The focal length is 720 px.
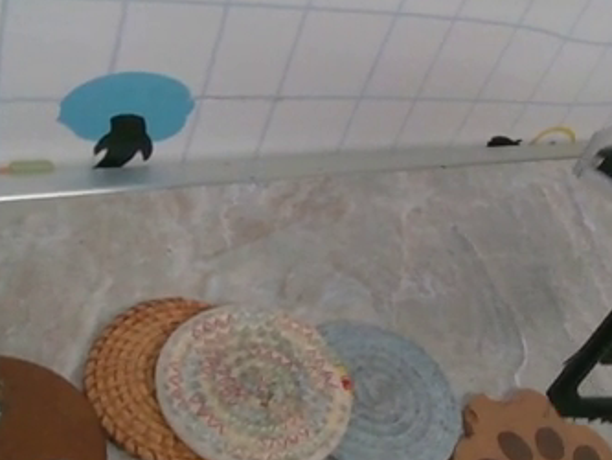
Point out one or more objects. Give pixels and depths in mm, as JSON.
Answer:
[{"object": "round coasters", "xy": [252, 387], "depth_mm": 385}]

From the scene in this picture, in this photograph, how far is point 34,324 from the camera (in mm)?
390

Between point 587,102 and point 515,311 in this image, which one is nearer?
point 515,311

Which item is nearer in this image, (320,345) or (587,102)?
(320,345)

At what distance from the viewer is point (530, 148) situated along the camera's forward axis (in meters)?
0.742

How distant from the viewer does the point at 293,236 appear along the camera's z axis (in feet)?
1.650

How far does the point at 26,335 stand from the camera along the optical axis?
385 millimetres

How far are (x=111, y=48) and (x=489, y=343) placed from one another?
0.311 m

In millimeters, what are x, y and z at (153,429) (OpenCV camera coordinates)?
(-74, 98, 358)

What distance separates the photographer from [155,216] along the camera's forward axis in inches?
18.77

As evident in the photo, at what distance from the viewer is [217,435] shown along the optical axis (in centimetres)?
35.8

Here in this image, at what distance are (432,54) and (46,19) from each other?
11.89 inches

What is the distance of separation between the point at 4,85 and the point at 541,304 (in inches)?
15.44

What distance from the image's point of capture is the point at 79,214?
45.8 centimetres

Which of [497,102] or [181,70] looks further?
[497,102]

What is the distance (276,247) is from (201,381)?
0.134 meters

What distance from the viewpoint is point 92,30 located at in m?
0.452

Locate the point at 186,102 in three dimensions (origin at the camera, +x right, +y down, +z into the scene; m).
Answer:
(-0.083, -0.090, 0.522)
